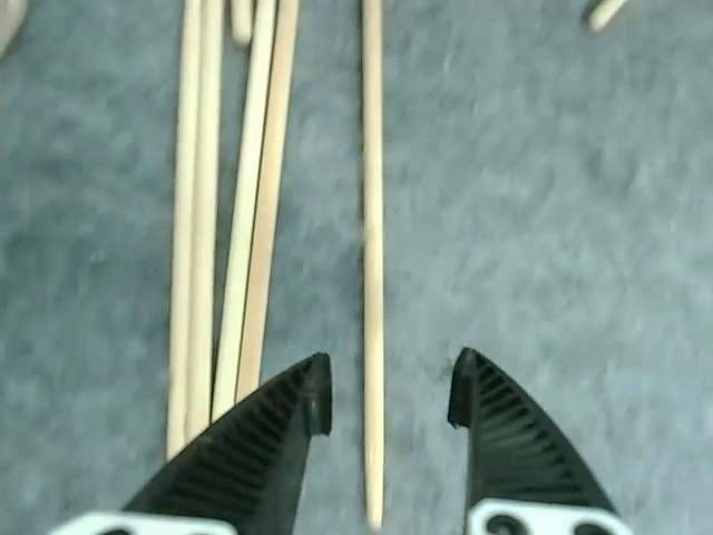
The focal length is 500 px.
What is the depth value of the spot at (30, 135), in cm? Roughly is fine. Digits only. 14
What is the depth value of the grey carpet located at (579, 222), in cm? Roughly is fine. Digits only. 16
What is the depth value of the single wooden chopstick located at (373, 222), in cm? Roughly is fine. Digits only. 15
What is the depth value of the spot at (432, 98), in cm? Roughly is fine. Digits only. 16
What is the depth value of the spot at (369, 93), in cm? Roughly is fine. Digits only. 16
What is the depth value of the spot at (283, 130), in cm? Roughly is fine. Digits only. 15
